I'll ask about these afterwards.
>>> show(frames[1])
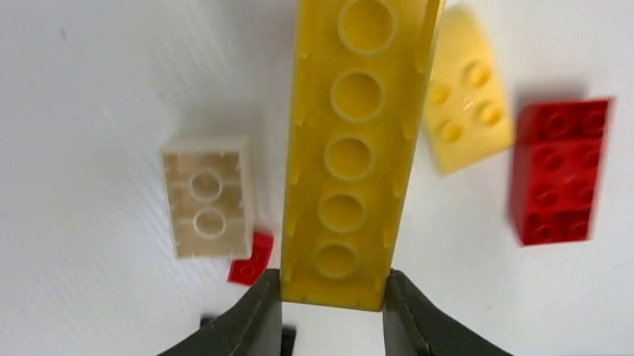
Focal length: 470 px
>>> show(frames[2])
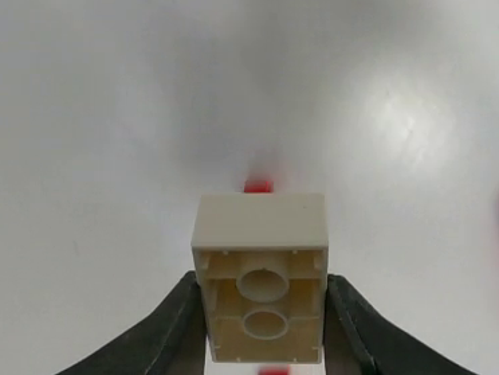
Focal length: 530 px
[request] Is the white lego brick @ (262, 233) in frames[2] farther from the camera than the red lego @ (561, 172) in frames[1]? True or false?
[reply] False
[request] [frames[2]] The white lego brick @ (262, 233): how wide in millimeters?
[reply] 31
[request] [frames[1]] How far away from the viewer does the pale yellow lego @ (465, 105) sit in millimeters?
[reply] 178
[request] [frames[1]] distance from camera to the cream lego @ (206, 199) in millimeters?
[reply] 182
